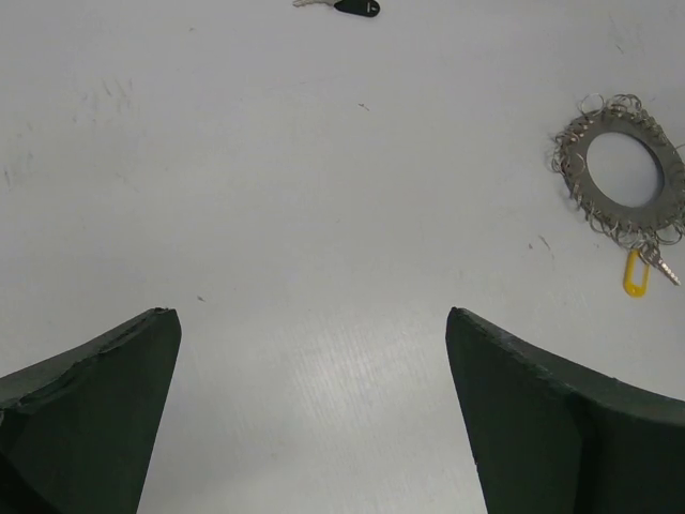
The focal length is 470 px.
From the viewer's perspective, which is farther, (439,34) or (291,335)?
(439,34)

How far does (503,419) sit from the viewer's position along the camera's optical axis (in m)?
0.105

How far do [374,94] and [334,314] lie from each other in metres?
0.215

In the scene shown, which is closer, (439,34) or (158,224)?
(158,224)

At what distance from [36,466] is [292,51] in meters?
0.442

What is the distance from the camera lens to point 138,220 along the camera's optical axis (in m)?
0.383

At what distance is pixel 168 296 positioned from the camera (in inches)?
14.66

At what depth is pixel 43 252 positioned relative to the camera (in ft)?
1.193

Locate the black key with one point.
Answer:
[356,6]

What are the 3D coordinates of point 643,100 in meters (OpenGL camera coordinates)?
(0.313, 0.163, -0.501)

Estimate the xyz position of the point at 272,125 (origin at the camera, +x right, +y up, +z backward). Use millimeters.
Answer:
(-65, 120, -425)

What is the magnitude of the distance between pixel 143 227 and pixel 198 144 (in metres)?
0.089

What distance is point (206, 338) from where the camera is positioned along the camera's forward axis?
37.0 cm

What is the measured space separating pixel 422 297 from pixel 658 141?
305 mm

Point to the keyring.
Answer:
[673, 192]

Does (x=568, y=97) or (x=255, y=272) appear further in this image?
(x=568, y=97)

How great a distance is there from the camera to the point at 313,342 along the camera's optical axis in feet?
1.258

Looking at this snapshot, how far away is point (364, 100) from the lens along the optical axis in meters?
0.447

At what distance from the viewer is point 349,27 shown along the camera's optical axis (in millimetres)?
466
